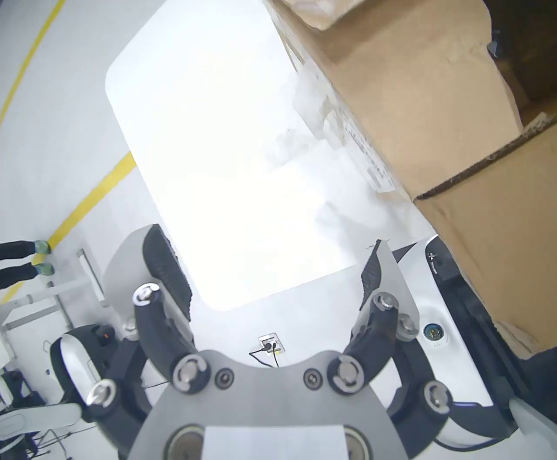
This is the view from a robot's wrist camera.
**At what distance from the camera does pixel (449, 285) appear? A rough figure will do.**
22 in

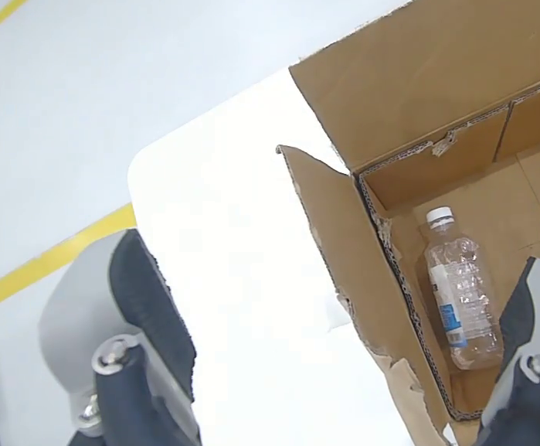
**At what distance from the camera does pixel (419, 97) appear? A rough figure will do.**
11 in

